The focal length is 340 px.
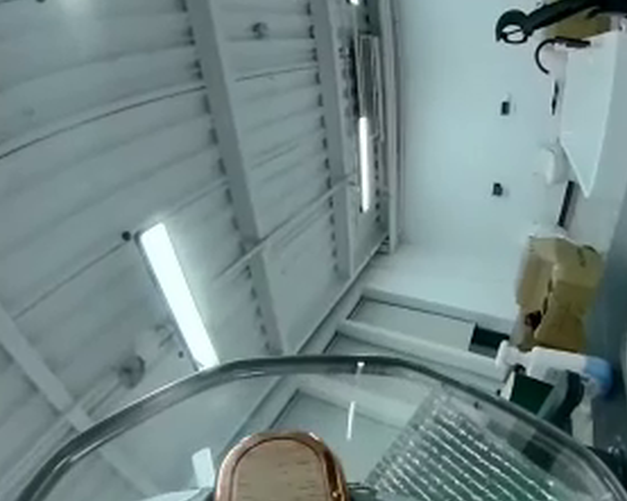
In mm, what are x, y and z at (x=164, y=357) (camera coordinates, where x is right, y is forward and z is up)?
(-1137, 2343, -779)

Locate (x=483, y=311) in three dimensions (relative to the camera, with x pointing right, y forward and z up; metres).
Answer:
(2.214, 4.162, -0.726)

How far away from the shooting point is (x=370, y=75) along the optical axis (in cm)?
435.2

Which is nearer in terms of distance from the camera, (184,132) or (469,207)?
(184,132)

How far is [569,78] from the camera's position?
2.140 metres

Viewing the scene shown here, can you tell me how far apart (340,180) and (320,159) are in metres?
0.361

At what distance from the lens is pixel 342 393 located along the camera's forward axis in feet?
11.088

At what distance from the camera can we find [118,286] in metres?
1.977

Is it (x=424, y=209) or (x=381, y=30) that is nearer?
(x=381, y=30)

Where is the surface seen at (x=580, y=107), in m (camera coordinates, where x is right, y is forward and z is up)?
(1.602, 1.794, 0.929)

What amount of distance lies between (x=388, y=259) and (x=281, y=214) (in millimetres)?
2544

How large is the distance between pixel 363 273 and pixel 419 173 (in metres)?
1.761

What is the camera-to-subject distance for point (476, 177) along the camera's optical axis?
15.908 ft

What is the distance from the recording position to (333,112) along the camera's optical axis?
13.003 feet

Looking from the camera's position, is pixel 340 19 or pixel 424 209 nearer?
pixel 340 19

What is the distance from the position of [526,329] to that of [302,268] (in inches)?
96.53

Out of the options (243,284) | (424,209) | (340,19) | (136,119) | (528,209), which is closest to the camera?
(136,119)

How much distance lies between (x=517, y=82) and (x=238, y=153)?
12.295 feet

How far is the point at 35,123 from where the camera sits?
1445 mm

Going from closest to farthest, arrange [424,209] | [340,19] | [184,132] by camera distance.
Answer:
[184,132] < [340,19] < [424,209]

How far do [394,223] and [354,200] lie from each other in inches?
46.79

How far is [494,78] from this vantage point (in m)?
4.134

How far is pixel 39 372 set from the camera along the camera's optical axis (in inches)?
53.25
